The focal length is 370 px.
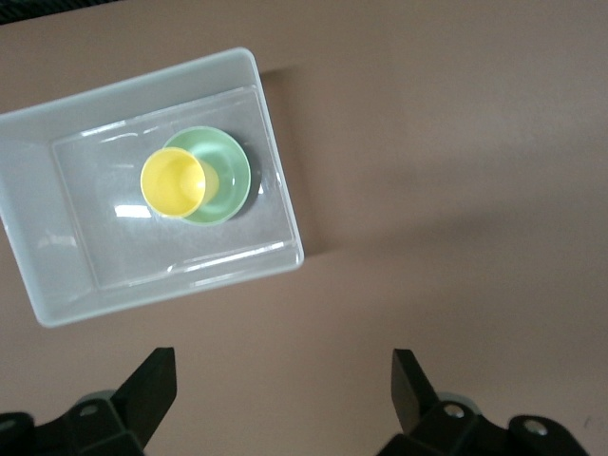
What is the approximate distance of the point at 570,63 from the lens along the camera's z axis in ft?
1.54

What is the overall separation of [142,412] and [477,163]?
484mm

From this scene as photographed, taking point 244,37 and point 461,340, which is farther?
point 461,340

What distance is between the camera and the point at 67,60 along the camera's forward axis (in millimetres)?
480

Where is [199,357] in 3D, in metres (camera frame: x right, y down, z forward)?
(-0.156, 0.181, 0.528)

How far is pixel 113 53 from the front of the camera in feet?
1.57

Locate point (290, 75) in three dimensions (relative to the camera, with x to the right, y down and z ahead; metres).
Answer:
(-0.022, -0.203, 0.477)

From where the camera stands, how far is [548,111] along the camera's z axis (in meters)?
0.48

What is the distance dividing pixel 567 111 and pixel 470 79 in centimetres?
13.4

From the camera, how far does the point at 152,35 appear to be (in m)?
0.47

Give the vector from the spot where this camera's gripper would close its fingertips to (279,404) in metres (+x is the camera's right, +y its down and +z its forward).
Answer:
(-0.029, 0.189, 0.370)

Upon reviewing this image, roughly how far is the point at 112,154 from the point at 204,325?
266mm

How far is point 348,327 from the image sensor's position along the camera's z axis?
20.37 inches

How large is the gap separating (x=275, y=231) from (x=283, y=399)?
246mm

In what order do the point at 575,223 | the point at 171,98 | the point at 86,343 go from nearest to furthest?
the point at 171,98 < the point at 575,223 < the point at 86,343

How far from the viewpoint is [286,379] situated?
529mm

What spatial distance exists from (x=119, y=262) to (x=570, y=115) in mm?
639

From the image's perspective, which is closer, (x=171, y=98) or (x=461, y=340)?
(x=171, y=98)

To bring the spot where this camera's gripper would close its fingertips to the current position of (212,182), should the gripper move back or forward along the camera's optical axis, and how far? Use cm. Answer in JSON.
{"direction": "forward", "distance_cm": 29.2}

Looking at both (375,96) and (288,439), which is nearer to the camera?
(375,96)

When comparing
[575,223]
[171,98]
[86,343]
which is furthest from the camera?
[86,343]

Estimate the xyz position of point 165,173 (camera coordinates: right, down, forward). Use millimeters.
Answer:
(-170, -71, 442)

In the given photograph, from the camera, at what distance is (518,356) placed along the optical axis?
1.698 ft

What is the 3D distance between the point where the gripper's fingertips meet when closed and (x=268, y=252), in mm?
347

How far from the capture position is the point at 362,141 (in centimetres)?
48.6

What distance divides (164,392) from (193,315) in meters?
0.40

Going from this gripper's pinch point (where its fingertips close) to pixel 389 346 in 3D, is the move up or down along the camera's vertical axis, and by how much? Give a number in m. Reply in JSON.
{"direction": "down", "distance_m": 0.099}
